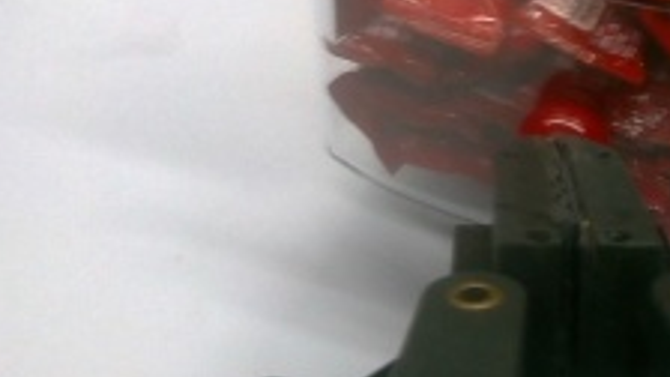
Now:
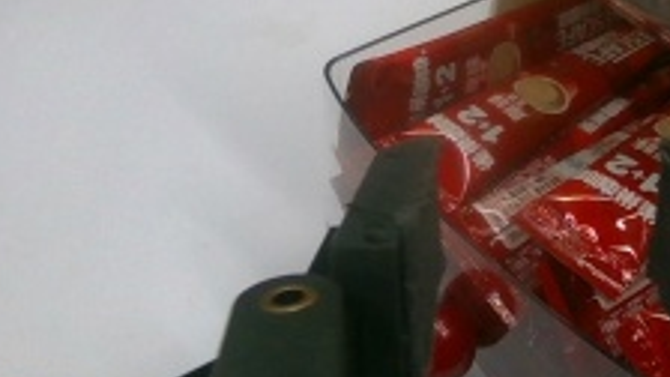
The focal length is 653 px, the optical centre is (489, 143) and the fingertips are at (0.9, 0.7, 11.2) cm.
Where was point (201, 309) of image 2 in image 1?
[214, 320]
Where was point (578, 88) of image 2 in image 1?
out of view
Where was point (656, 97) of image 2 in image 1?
out of view
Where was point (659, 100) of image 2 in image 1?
out of view
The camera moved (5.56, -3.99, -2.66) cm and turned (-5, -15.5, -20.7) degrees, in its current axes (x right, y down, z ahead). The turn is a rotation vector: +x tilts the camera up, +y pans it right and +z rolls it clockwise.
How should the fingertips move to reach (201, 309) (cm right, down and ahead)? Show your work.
Same point in image 1: (214, 320)
Lens distortion: small
Corrected for the turn = (214, 320) rotated by (5, 15.5, 20.7) degrees = (374, 181)
Disparity in x = 374 - 201 = 173 px
Pixels from centre = 374 - 489 = -115 px
Depth = (focal length · move right - pixels from centre · move ahead) / disparity = (653 · 5.56 - (-115) · (-2.66)) / 173 = (3630.68 - 305.9) / 173 = 3324.78 / 173 = 19.2 cm
Right of the camera = (x - centre x) · depth / focal length = (201 - 489) · 19.2 / 653 = -8.5 cm
Down from the camera = (y - centre y) · depth / focal length = (309 - 143) · 19.2 / 653 = 4.9 cm
Offset = (right, down, depth) - fingertips = (-8.5, 4.9, 19.2) - (0.9, 0.7, 11.2) = (-9.4, 4.2, 8.0) cm
Between the fingers? no
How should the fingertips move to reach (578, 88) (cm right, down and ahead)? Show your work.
Same point in image 1: out of view, so can't triangulate
Depth ≈ 18.6 cm
Right of the camera = (x - centre x) · depth / focal length = (578 - 489) · 18.6 / 653 = 2.5 cm
Down from the camera = (y - centre y) · depth / focal length = (88 - 143) · 18.6 / 653 = -1.6 cm
Offset = (right, down, depth) - fingertips = (2.5, -1.6, 18.6) - (0.9, 0.7, 11.2) = (1.6, -2.3, 7.4) cm
Between the fingers? no
